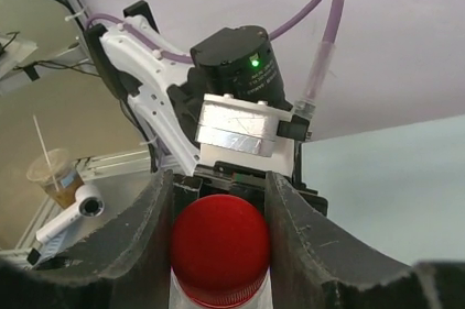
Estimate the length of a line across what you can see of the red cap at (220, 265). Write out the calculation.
Actual span: about 3.2 cm
Edges: (220, 195), (220, 308)
Apparent span = 308 - 195 = 113 px
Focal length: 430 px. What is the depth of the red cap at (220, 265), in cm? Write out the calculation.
Depth = focal length * actual span / apparent span = 430 * 3.2 / 113 = 12.2 cm
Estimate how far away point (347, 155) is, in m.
0.81
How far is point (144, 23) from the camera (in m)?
0.53
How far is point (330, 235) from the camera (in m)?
0.09
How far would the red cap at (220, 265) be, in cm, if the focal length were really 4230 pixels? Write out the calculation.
Depth = focal length * actual span / apparent span = 4230 * 3.2 / 113 = 119.8 cm
